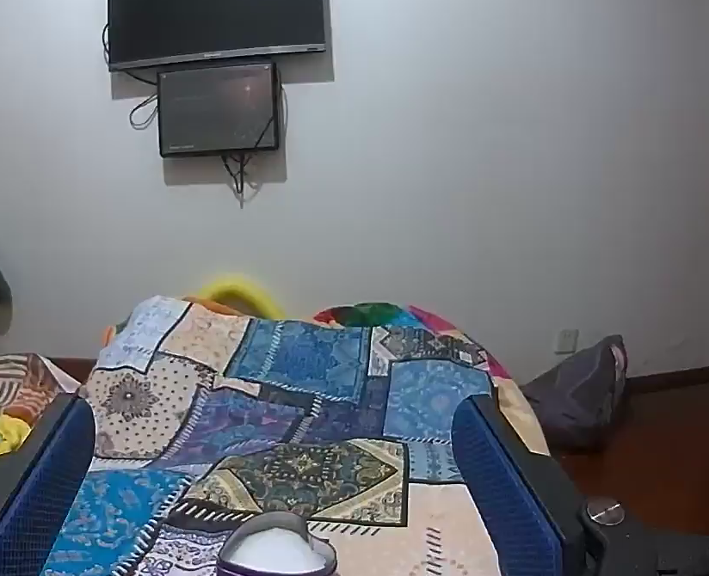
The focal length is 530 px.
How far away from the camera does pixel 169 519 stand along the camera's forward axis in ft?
1.590

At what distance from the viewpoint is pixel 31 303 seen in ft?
5.766

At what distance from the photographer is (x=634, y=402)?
1941mm

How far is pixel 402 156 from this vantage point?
1.715 meters

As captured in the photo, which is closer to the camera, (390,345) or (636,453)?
(390,345)

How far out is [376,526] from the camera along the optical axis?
0.501m

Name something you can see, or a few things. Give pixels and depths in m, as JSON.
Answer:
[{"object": "bag", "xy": [582, 389], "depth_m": 1.603}]

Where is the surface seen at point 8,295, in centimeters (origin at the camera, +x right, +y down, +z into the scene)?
(-131.4, 4.0, 172.6)

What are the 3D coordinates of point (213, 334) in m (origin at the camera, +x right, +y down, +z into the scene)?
(-0.282, 0.096, 1.046)

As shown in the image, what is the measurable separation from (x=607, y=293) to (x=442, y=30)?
1.123m

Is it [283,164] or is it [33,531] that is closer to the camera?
[33,531]

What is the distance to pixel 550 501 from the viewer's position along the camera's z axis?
9.5 centimetres

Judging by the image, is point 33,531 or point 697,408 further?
point 697,408

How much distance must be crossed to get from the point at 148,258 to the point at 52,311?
0.462 m

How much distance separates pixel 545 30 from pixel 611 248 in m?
0.817

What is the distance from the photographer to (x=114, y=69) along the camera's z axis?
61.14 inches

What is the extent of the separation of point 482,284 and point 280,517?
1477 millimetres

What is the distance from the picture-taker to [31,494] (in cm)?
8.3
